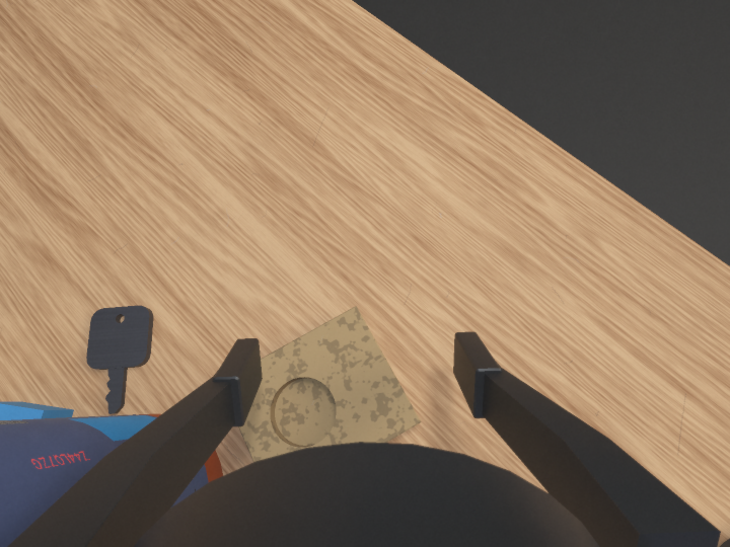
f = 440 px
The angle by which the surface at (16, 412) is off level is 1 degree.
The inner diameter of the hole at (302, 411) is 0.026 metres.
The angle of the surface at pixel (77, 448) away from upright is 0 degrees.
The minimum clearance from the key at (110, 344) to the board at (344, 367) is 0.039 metres.
